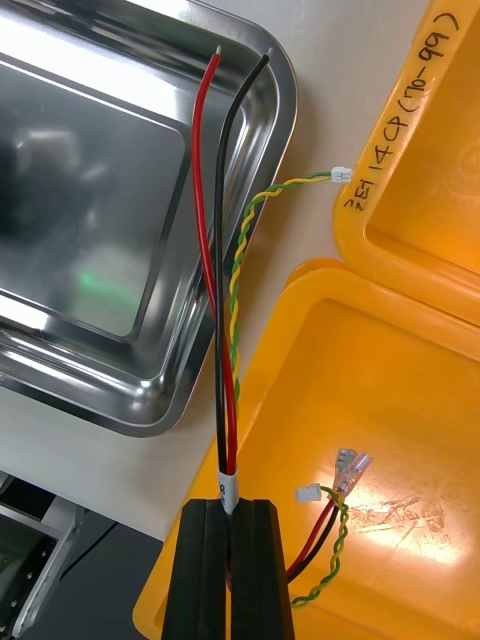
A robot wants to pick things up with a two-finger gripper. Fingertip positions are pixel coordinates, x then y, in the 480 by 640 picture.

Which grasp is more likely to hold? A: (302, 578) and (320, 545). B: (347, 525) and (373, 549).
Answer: A

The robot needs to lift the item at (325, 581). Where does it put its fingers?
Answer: [[310, 546], [338, 579]]

